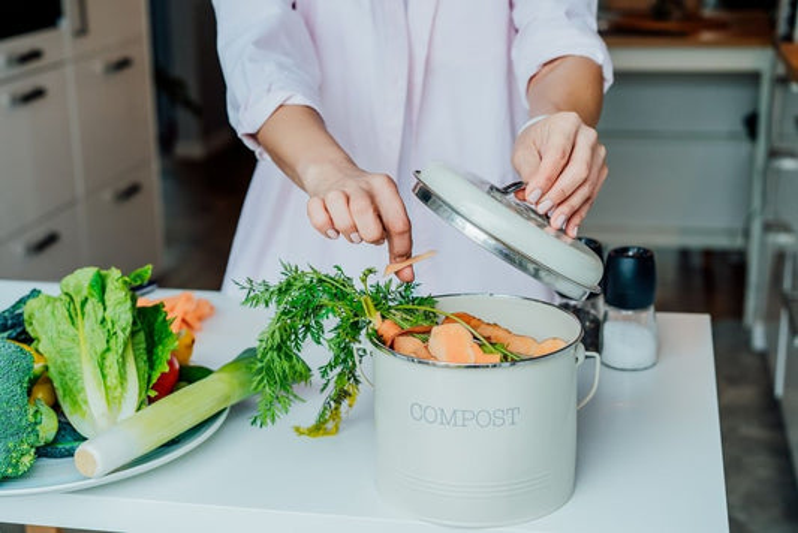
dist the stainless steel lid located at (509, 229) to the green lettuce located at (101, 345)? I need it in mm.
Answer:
The distance is about 413 millimetres.
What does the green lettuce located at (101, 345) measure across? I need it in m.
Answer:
roughly 0.129 metres
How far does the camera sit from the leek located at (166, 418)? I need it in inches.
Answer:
Close to 61.7 inches.
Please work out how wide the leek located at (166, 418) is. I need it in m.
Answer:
Around 0.035 metres across.
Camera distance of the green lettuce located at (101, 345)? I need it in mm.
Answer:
1592 millimetres from the camera.
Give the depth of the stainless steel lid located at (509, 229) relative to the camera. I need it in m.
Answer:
It's roughly 1.427 metres from the lens.
